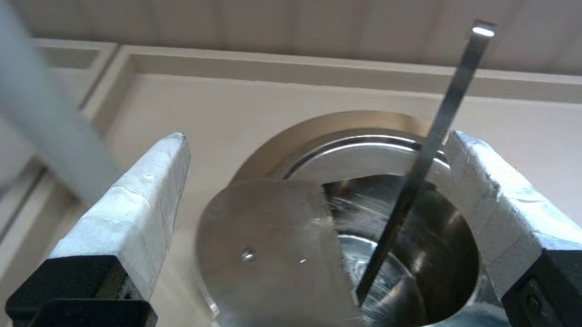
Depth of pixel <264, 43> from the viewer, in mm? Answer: about 395 mm
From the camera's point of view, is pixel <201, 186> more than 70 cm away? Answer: no
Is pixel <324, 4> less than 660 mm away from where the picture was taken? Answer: yes
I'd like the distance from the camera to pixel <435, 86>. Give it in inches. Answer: about 15.3 in
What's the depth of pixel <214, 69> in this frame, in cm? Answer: about 40.1 cm
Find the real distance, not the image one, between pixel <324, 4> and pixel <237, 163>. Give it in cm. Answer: about 19.1 cm
